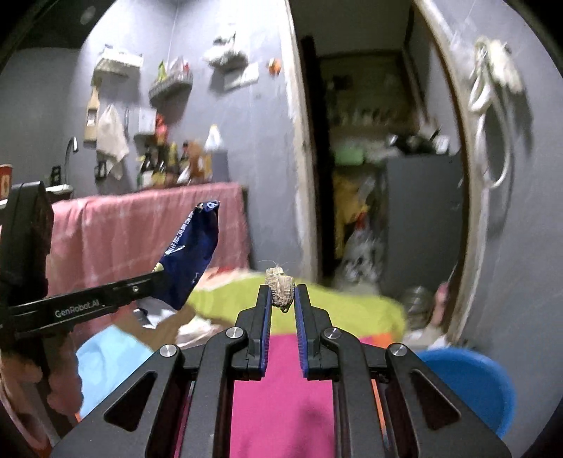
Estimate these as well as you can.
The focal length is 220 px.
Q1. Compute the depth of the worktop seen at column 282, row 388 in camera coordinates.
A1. 0.203 m

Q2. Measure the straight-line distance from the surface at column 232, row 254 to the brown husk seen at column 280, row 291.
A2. 0.651 m

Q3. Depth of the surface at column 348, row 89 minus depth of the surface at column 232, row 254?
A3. 0.915 m

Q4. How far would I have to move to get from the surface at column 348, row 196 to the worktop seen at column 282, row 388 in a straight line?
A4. 1.612 m

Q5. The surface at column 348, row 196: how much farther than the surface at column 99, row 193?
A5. 0.968 m

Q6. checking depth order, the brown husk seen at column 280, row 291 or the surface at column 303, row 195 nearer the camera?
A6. The brown husk seen at column 280, row 291

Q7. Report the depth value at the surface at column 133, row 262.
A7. 0.402 m

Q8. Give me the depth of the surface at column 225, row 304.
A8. 0.402 m

